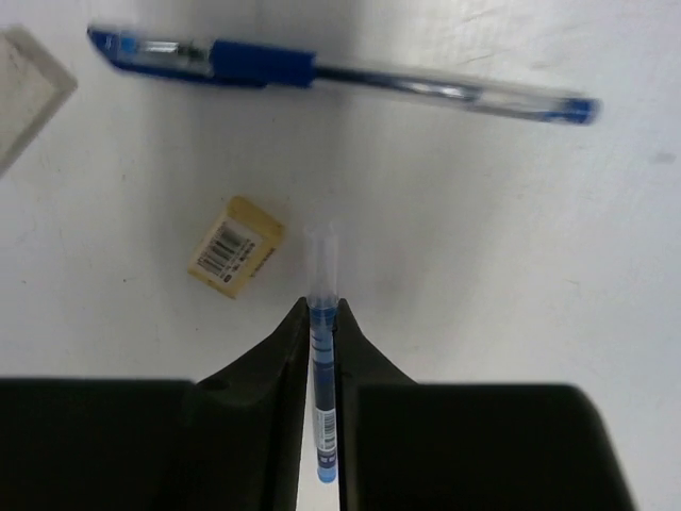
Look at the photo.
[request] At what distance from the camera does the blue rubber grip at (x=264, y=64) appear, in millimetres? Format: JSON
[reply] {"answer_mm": 121}
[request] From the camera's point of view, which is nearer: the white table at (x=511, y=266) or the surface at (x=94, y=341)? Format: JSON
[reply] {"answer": "white table at (x=511, y=266)"}
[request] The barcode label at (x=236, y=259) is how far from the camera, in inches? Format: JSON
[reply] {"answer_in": 5.9}
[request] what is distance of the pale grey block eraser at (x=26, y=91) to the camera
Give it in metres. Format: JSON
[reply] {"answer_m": 0.124}
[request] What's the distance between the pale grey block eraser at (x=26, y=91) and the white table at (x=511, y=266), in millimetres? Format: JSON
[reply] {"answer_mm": 171}
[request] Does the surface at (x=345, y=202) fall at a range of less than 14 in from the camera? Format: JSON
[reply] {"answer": true}
